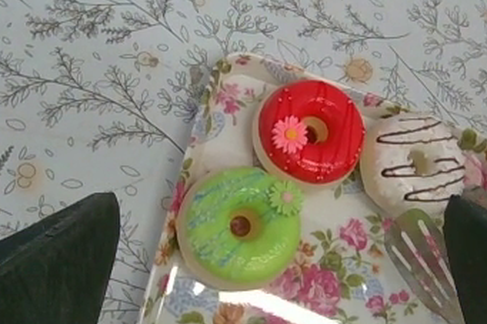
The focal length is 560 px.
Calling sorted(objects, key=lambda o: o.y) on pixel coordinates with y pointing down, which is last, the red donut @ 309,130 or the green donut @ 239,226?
the green donut

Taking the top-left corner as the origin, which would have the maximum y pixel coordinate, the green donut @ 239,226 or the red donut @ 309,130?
the green donut

